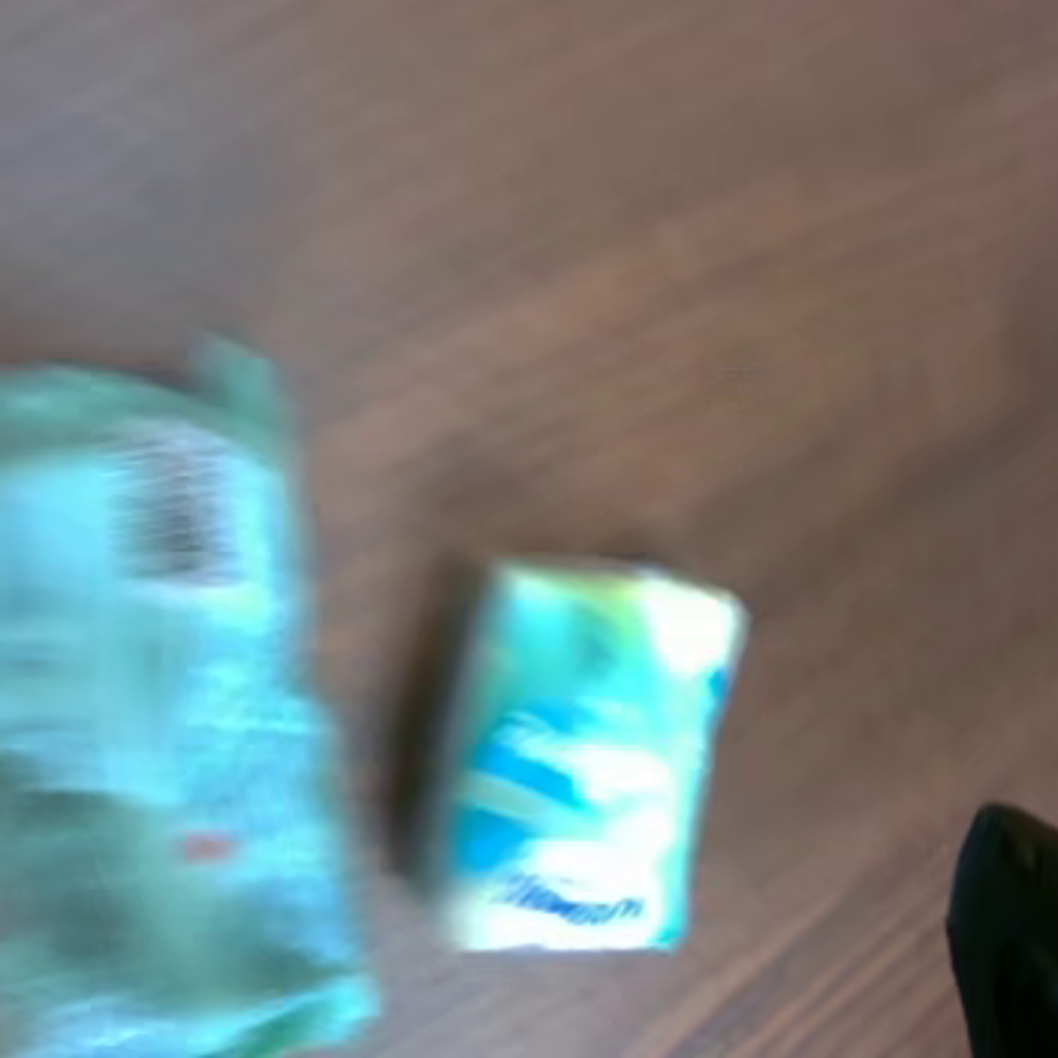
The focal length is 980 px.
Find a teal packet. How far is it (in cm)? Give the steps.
Pixel: (604, 649)
Opposite edges: (544, 948), (620, 564)
Size in pixels = sqrt((620 - 544)^2 + (948 - 564)^2) = 391 px
Real size ≈ 7.5 cm
Depth = focal length * real size / size in pixels = 980 * 7.5 / 391 = 18.8 cm
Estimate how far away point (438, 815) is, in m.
0.188
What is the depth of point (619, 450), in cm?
20.7
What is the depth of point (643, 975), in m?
0.226
